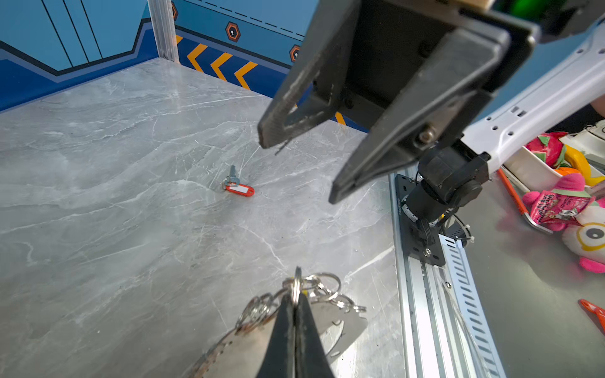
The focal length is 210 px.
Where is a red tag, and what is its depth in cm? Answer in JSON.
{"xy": [244, 191], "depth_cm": 36.2}
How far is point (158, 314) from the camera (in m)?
0.23
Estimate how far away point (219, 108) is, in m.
0.52
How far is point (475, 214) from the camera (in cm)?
46.8
